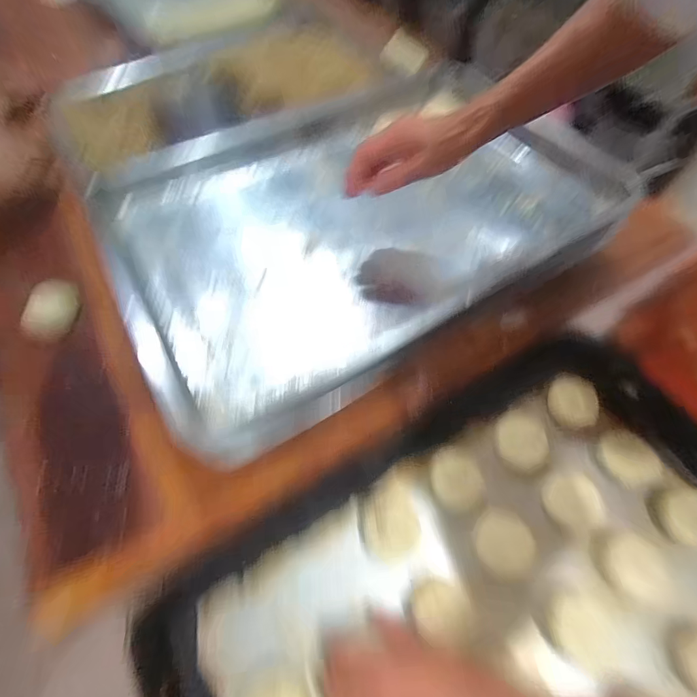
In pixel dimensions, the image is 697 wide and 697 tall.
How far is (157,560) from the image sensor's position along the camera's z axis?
36.0 cm

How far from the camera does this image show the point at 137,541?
1.176 feet

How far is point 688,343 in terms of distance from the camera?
0.43 metres

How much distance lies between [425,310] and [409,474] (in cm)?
18.5

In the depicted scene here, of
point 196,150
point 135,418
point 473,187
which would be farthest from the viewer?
point 473,187

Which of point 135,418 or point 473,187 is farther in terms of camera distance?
point 473,187

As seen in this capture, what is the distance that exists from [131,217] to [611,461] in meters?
0.66

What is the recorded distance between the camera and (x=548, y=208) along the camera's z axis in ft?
1.62

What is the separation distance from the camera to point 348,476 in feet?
1.38

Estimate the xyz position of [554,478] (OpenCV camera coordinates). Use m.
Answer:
(0.241, 0.152, 0.428)

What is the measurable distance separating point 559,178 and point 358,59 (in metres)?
0.67

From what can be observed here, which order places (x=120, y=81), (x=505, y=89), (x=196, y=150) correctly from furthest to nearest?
1. (x=120, y=81)
2. (x=196, y=150)
3. (x=505, y=89)

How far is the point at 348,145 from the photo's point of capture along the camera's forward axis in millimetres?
565

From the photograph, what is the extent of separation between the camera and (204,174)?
1.683ft

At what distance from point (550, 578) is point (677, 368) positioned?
0.29m

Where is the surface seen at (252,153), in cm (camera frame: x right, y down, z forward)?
(-13.6, -27.8, 52.2)

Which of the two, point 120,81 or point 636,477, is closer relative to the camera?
point 636,477

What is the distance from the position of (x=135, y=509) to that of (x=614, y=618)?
0.48 metres

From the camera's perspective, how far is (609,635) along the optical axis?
35.5 centimetres

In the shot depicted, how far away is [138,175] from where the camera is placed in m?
0.48

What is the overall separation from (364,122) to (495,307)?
361 mm

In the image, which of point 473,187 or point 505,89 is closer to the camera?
point 505,89

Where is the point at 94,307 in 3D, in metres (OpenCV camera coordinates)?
(-0.338, -0.054, 0.488)
